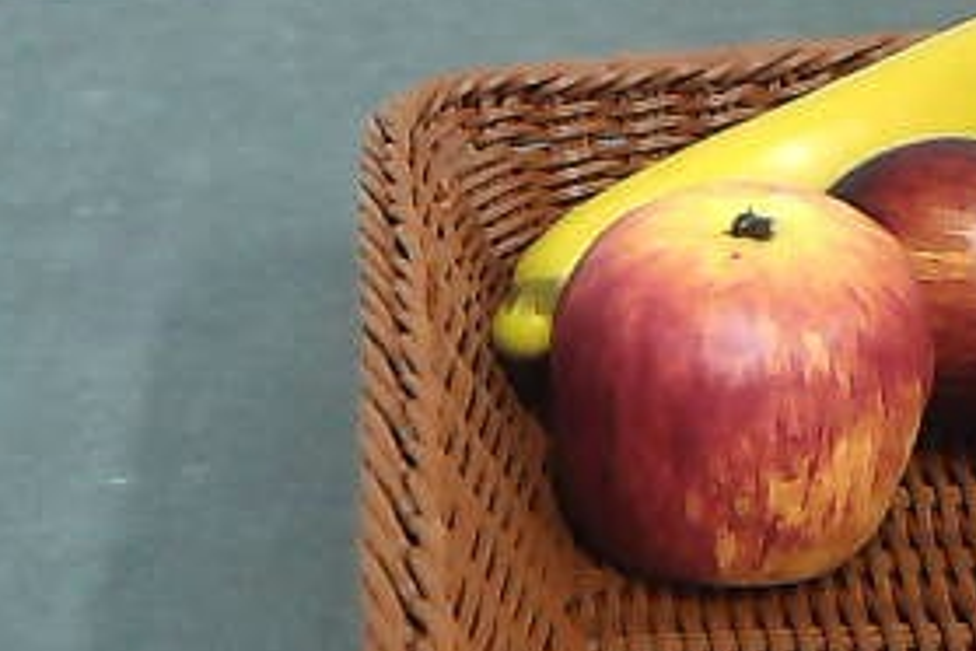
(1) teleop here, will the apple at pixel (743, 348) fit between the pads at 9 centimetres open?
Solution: Yes.
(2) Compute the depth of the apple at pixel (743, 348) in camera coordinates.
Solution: Approx. 27.3 centimetres.
